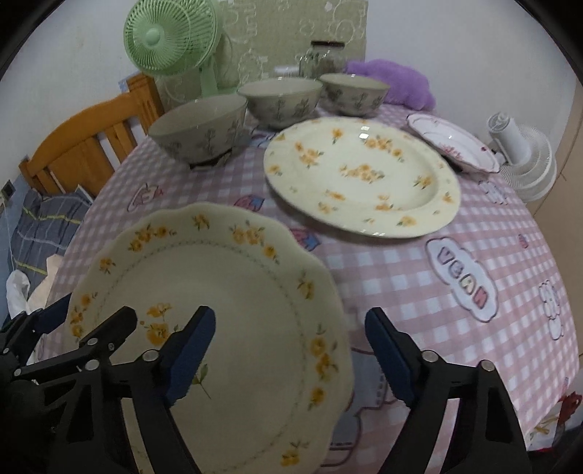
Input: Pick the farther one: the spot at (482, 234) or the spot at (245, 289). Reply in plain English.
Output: The more distant is the spot at (482, 234).
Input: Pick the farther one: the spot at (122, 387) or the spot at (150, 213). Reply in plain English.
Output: The more distant is the spot at (150, 213).
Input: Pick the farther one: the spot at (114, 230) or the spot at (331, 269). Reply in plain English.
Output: The more distant is the spot at (114, 230).
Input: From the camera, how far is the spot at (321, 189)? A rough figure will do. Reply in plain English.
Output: About 207 millimetres.
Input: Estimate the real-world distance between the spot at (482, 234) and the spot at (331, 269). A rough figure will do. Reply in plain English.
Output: About 187 millimetres.
